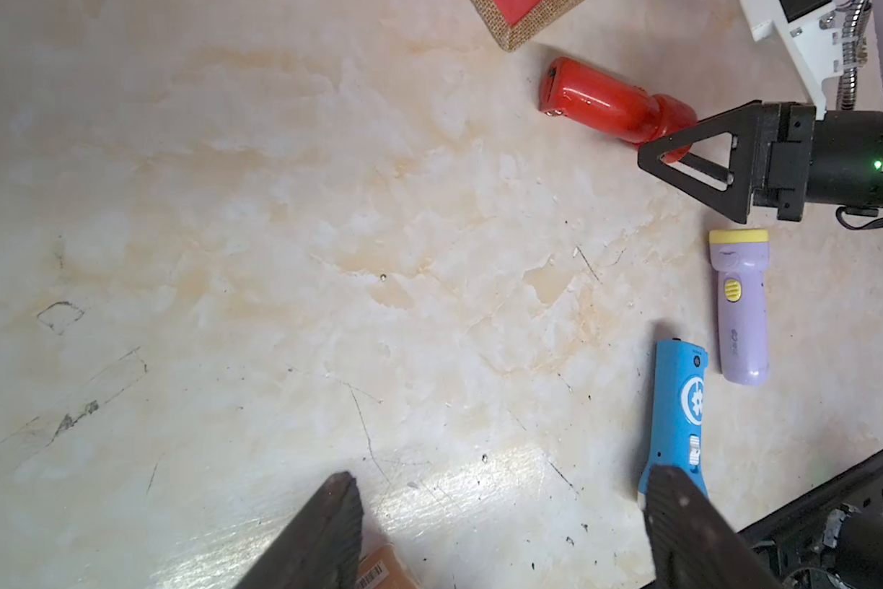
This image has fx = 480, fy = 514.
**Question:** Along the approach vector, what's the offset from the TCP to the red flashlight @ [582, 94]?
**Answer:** Looks like 0.270 m.

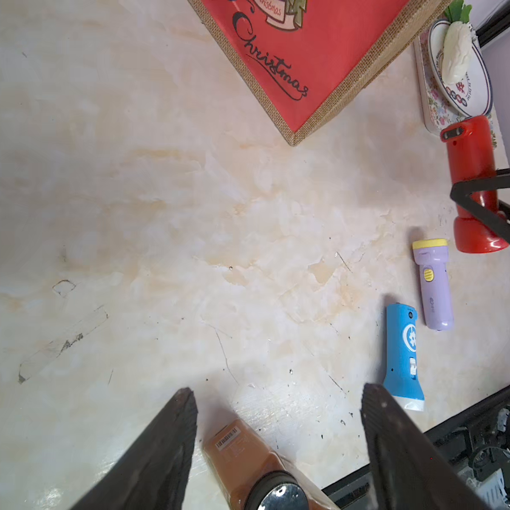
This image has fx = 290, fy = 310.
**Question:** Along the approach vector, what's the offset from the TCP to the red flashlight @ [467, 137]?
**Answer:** Looks like 0.216 m.

